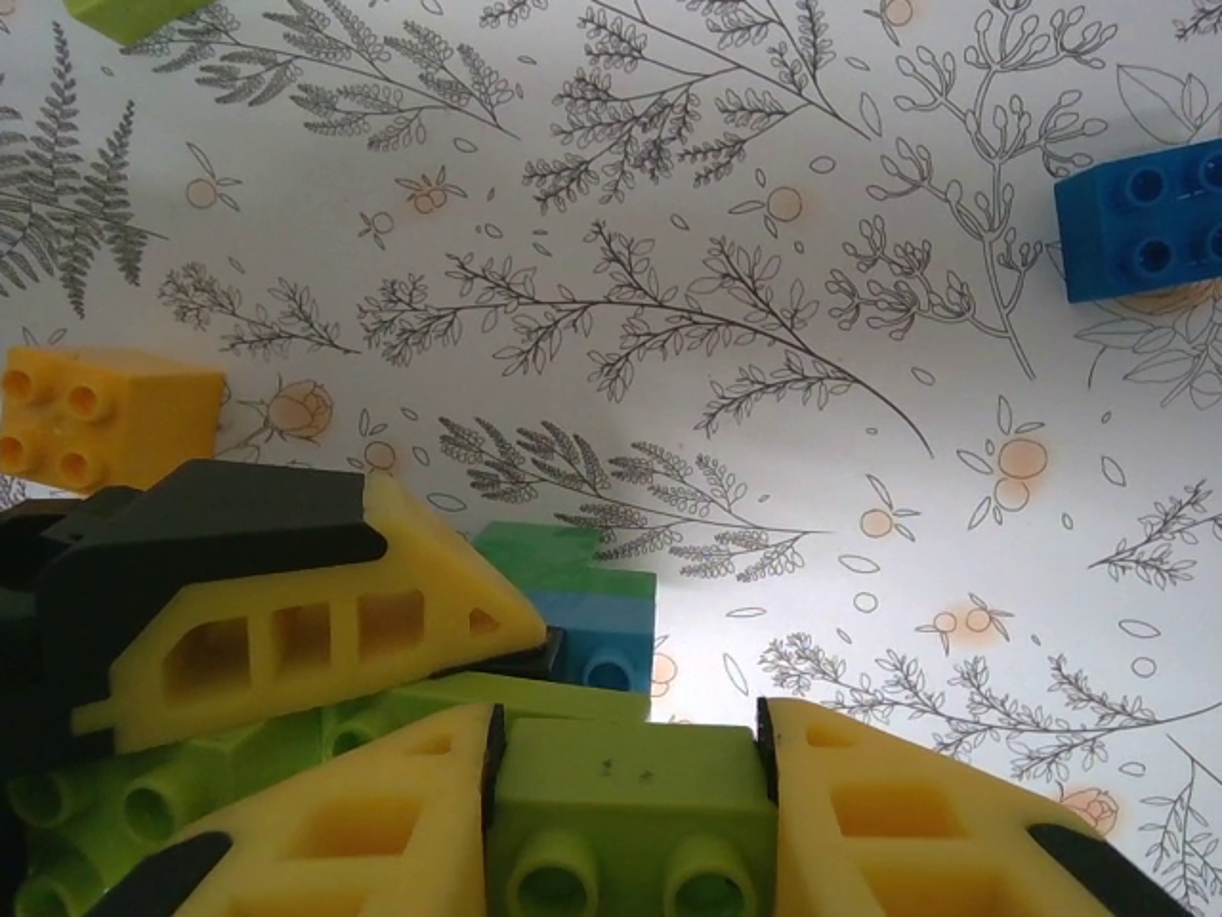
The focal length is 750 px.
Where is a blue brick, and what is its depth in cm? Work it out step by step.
Location: (1146, 220)
Endpoints: (1132, 158), (1158, 289)
Size in the image = sqrt((1158 - 1132)^2 + (289 - 158)^2) = 134 px
True size: about 3.1 cm
Depth = focal length * true size / size in the image = 750 * 3.1 / 134 = 17.4 cm
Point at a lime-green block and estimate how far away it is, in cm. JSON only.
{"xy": [621, 788], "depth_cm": 7.9}
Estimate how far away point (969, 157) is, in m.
0.192
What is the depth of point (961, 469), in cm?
20.2
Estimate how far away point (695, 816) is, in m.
0.076
